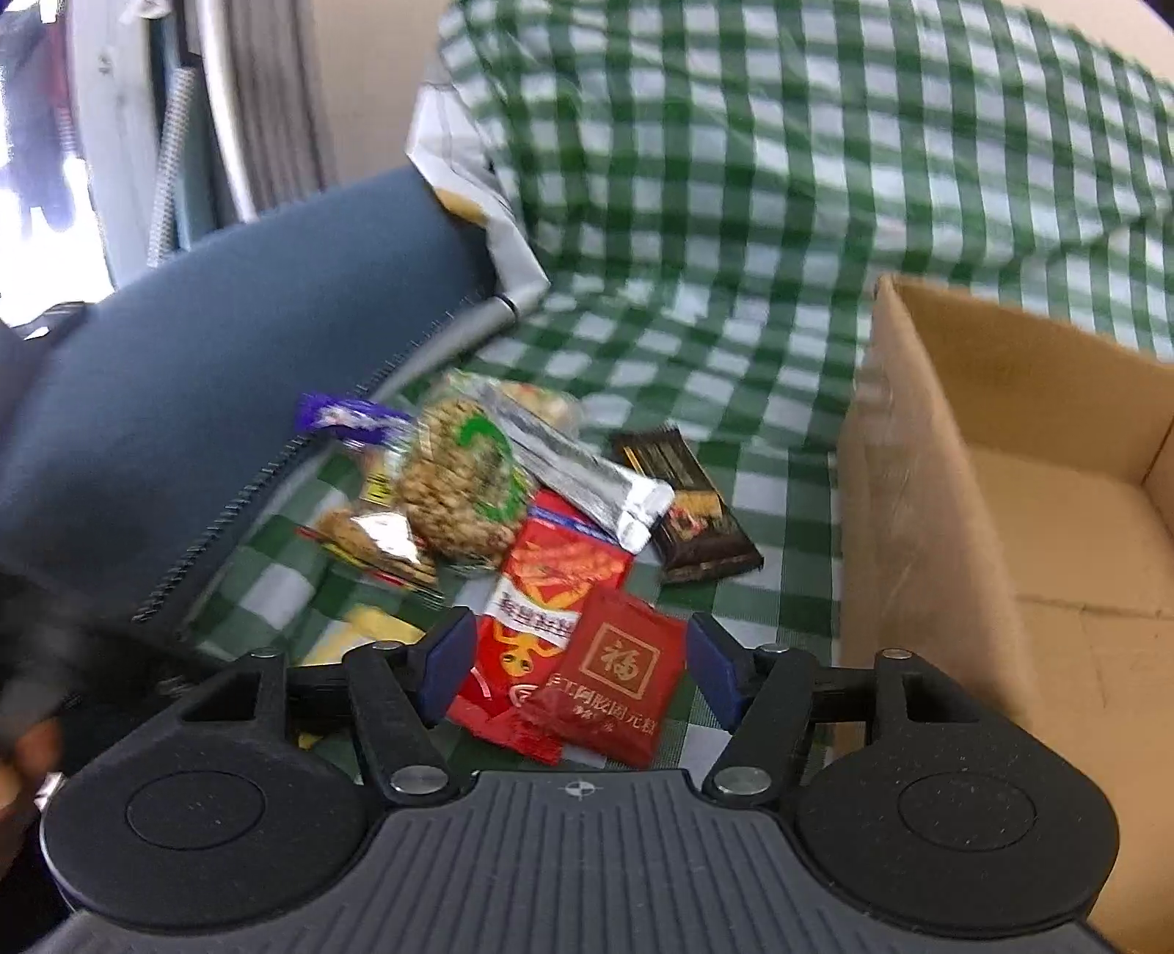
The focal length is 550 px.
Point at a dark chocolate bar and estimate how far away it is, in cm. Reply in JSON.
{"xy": [698, 541], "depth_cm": 28.0}
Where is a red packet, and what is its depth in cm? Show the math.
Pixel: (609, 690)
Opposite edges: (566, 652), (669, 702)
Span in the image = √((669 − 566)² + (702 − 652)²) = 114 px
Real span ≈ 4.9 cm
Distance = focal length × real span / span in the image = 550 × 4.9 / 114 = 23.6 cm
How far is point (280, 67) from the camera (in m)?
0.602
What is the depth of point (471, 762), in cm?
20.5
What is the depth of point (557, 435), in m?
0.321
